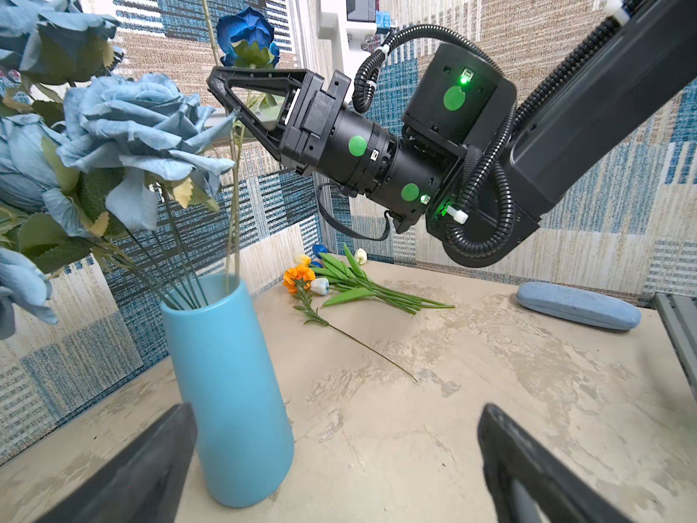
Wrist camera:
For the deep-blue rose seen at (248, 29) versus the blue vase seen at (230, 385) in the camera frame, the vertical direction is up.
The correct sideways move for the gripper to line up with the deep-blue rose seen at (248, 29) is to the left.
With respect to the blue vase seen at (230, 385), the fingertips show up on the right side of the frame.
